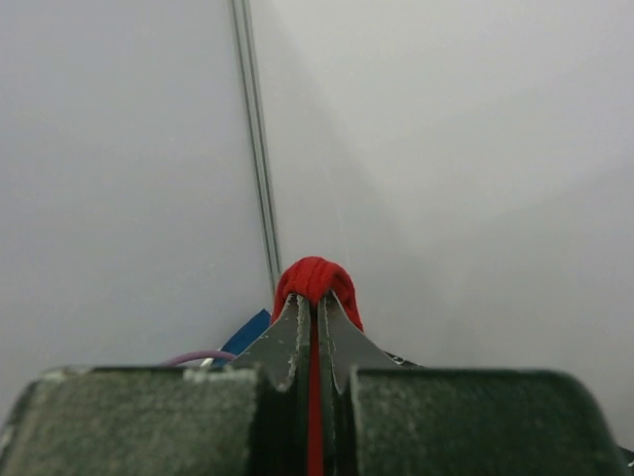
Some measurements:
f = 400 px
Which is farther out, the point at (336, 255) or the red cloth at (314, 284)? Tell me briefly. Farther: the point at (336, 255)
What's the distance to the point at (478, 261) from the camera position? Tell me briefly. Somewhere near 30.5 inches.
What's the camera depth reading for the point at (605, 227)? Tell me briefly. Looks like 24.5 inches.
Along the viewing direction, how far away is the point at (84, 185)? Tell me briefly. 26.4 inches from the camera.
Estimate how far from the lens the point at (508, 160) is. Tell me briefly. 26.1 inches from the camera.
